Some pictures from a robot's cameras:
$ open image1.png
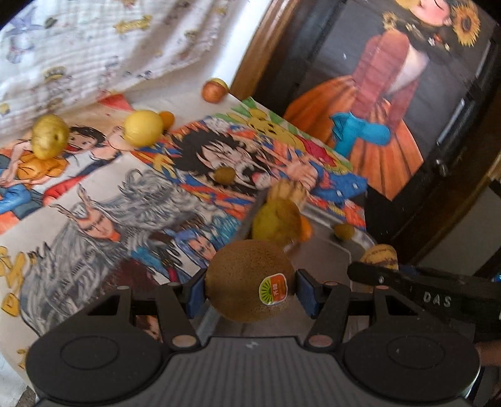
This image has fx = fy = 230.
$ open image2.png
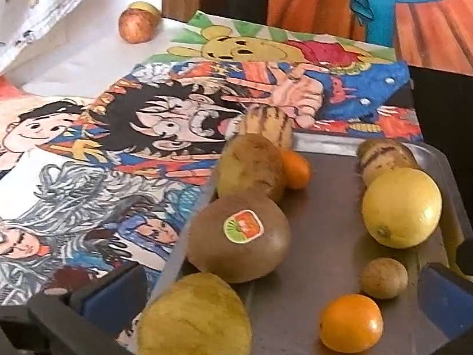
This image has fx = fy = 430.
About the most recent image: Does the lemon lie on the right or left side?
right
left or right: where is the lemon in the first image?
left
